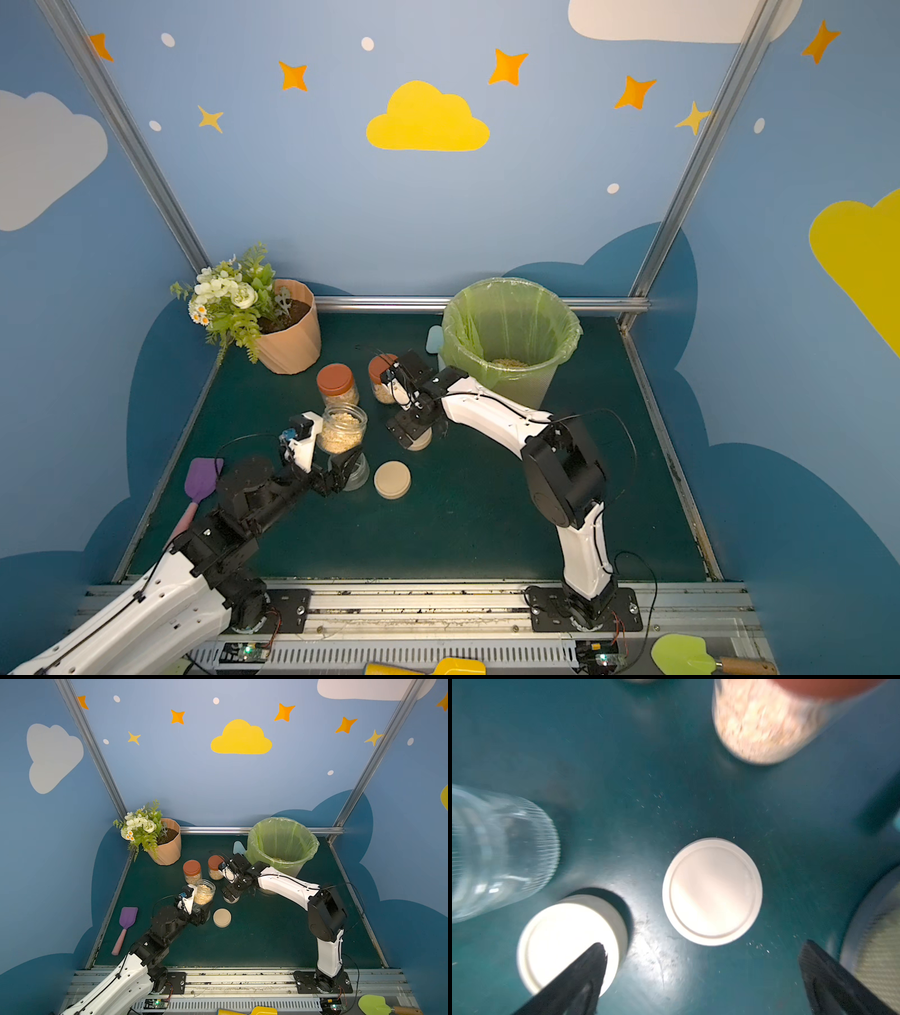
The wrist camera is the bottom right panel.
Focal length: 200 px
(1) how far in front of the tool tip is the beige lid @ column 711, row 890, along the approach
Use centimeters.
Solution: 7 cm
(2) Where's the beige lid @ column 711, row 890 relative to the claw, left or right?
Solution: right
